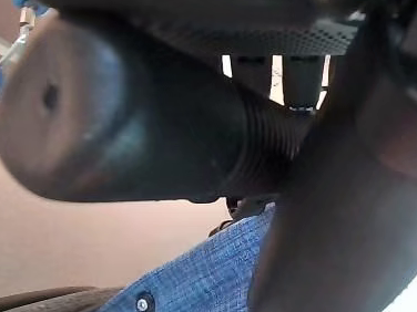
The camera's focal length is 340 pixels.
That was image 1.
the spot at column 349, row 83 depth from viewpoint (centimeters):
5
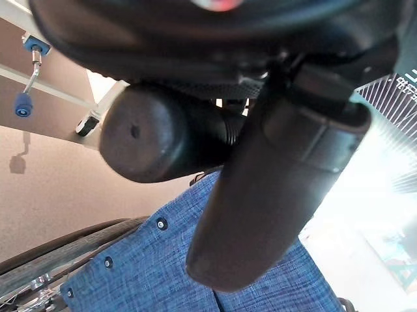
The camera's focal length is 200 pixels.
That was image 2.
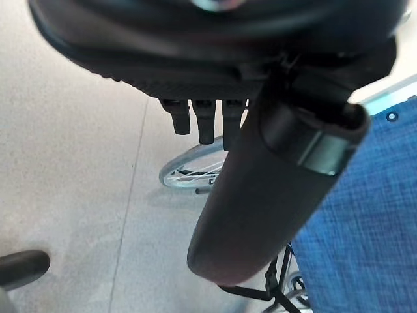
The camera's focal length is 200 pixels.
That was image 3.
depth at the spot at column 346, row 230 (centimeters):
31
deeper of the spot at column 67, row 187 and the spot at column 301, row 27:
spot at column 67, row 187
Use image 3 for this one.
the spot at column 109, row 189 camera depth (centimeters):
57
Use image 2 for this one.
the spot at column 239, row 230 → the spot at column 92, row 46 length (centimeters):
6
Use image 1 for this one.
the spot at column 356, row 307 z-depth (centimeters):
6
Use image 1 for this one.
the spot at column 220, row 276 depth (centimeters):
18
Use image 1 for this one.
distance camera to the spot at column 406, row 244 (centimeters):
5
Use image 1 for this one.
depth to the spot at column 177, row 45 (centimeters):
7
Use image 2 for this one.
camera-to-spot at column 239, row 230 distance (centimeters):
6
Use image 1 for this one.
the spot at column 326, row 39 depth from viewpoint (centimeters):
8
